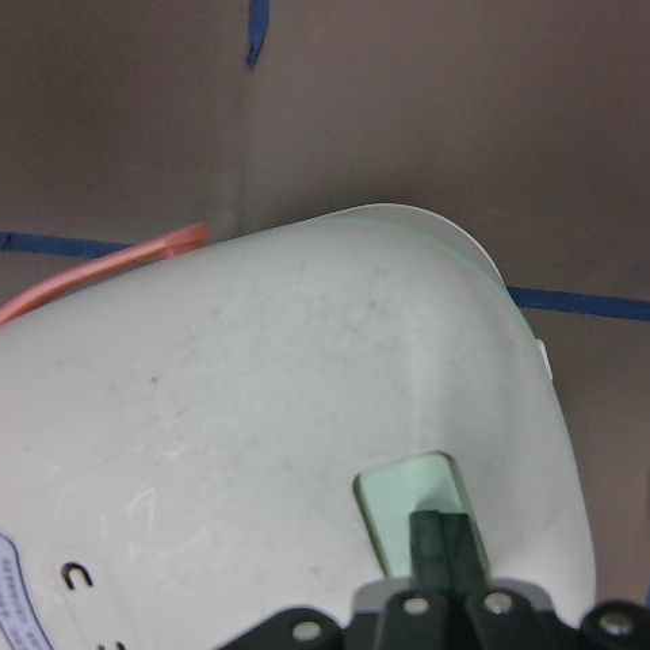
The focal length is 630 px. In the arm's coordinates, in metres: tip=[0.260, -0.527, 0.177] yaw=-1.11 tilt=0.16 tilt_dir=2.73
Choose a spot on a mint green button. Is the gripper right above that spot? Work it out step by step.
Mint green button: pixel (397, 505)
Where the gripper would land: (457, 370)
Offset right in the image ≈ -0.011 m
Offset up in the image ≈ 0.016 m (as if seen from straight overhead; perspective puts the point's pixel below the landing spot)
Image right, in the arm's axes = (cos(yaw), sin(yaw)) = (cos(-1.11), sin(-1.11)) = (0.445, -0.896)
Image up, in the arm's axes = (-sin(yaw), cos(yaw)) = (0.896, 0.445)
Move = offset right · image right + offset up · image up = -0.011 · (0.445, -0.896) + 0.016 · (0.896, 0.445) = (0.009, 0.017) m
New position = tip + move = (0.260, -0.527) + (0.009, 0.017) = (0.269, -0.510) m
Length of the move = √(0.009² + 0.017²) = 0.019 m
Lined up (within 0.02 m)? 0.019 < 0.02, so yes
